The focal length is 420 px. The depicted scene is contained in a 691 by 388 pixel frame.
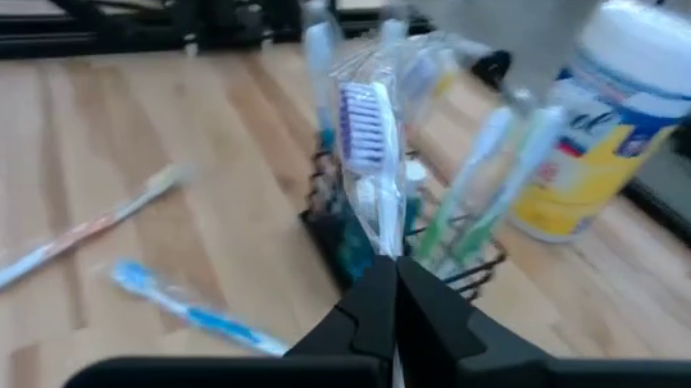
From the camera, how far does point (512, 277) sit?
38.9 cm

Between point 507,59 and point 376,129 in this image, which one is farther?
point 507,59

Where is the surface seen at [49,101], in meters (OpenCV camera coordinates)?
(-0.313, -0.098, 0.445)

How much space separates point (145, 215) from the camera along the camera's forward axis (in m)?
0.36

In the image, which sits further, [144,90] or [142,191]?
[144,90]

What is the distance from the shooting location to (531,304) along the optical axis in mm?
370

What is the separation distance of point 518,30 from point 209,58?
3566 millimetres

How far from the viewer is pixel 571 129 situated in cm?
35.7

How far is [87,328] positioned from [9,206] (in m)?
0.14

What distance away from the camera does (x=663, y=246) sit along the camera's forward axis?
462 millimetres

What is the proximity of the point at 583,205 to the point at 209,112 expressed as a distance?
408 millimetres

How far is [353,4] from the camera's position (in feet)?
2.56

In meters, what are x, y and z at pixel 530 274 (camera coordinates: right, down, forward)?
(0.178, 0.078, 0.395)

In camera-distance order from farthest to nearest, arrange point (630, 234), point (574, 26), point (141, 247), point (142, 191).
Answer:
point (574, 26) > point (630, 234) > point (142, 191) > point (141, 247)

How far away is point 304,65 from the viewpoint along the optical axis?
603 millimetres

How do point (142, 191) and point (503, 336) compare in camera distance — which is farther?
point (142, 191)

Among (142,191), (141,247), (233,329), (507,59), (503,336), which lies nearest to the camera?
(503,336)

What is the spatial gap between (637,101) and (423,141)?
244 millimetres

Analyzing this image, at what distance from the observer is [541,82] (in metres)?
2.86

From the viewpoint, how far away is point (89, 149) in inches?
16.00

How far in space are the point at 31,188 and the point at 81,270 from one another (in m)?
0.10

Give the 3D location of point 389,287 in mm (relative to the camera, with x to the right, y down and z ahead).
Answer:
(9, 19, 84)

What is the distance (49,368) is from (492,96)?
62.1 cm
